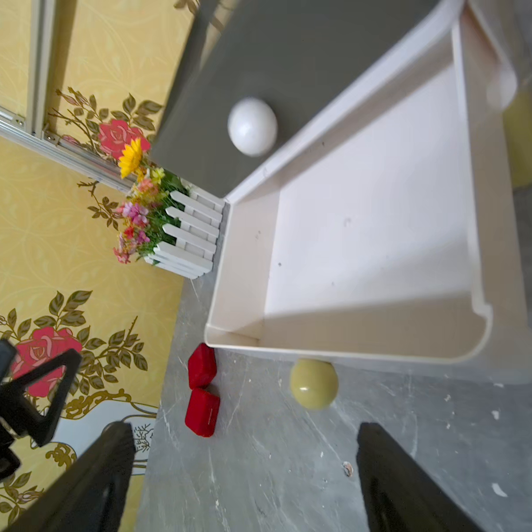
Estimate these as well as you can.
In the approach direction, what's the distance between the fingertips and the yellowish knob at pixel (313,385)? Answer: 0.064 m.
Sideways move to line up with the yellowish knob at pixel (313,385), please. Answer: 0.042 m right.
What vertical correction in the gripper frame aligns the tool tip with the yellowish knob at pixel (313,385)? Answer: 0.045 m down.
